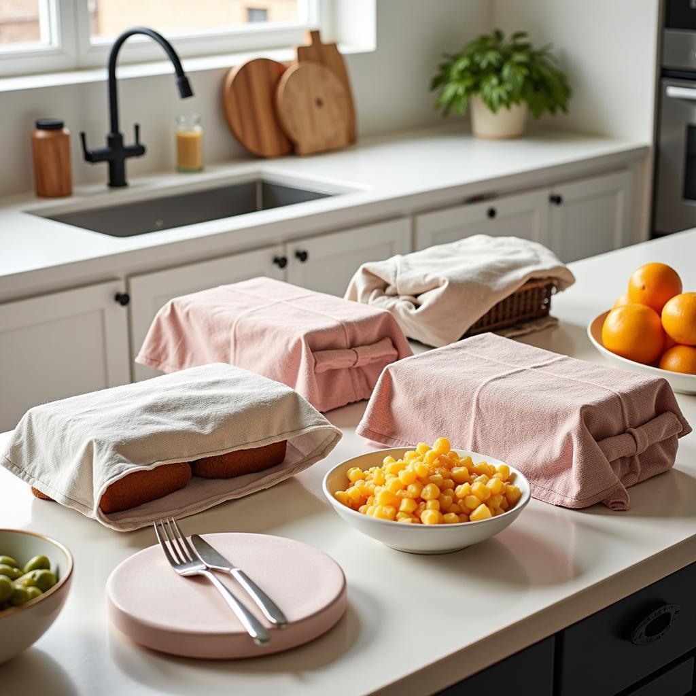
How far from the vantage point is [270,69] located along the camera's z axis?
3396 mm

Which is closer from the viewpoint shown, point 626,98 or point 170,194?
point 170,194

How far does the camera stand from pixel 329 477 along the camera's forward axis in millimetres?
1177

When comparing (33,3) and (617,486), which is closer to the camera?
(617,486)

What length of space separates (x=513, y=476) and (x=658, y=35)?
2.83 meters

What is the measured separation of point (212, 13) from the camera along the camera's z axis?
3.67m

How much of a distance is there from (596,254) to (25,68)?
1873 mm

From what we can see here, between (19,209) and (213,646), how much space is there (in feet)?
6.94

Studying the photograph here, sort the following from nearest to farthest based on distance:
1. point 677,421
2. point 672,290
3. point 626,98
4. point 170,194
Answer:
point 677,421 → point 672,290 → point 170,194 → point 626,98

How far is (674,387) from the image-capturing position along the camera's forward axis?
1.56 meters

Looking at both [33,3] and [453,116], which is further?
[453,116]

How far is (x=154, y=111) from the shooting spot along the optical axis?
3240 millimetres

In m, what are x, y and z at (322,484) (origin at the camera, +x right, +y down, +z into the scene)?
(-0.03, 0.15, 1.23)

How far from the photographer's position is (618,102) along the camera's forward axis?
3789mm

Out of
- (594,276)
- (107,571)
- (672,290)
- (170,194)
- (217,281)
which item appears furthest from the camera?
(170,194)

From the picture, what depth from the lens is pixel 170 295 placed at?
8.37ft

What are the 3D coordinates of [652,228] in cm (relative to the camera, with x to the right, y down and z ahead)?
(105, -41, 382)

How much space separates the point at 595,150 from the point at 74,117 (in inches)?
64.7

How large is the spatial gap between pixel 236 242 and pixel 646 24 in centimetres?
179

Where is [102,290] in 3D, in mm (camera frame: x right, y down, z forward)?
(-536, -125, 2422)

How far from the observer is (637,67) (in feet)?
12.1

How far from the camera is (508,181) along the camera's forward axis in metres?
3.23

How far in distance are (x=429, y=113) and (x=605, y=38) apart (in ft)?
2.16
